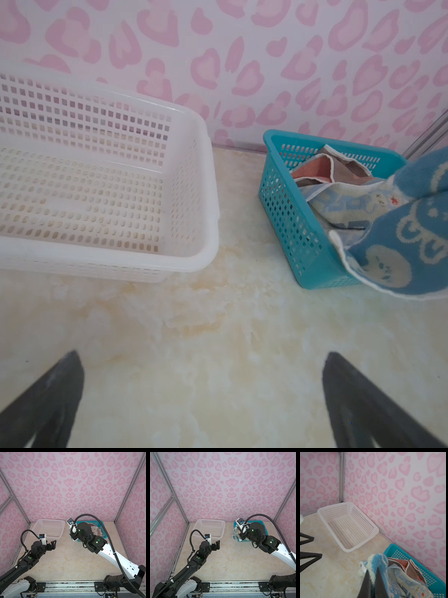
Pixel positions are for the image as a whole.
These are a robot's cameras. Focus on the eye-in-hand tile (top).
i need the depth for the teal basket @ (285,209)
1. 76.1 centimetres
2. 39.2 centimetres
2
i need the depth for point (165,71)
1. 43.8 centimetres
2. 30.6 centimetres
1
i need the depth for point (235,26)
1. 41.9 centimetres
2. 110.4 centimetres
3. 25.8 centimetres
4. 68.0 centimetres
1
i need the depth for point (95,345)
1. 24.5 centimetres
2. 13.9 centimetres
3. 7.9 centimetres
1
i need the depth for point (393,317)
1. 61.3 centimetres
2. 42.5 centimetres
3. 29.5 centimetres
2
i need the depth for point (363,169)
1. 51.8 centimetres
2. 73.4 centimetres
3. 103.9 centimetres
1
